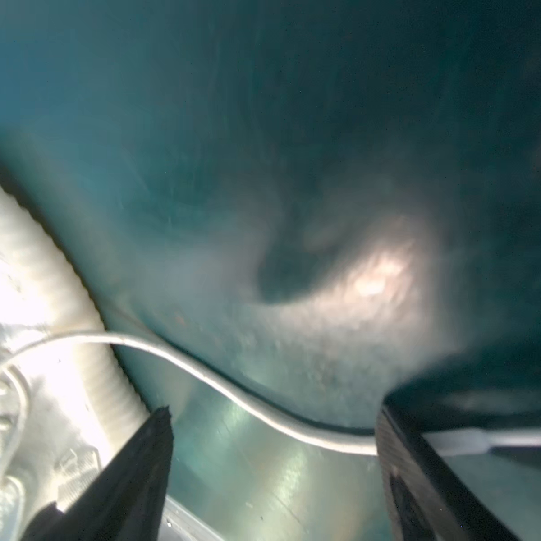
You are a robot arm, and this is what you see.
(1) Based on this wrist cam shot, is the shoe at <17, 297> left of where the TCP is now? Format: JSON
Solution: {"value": true}
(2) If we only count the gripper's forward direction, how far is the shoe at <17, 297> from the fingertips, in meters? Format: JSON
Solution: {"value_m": 0.067}
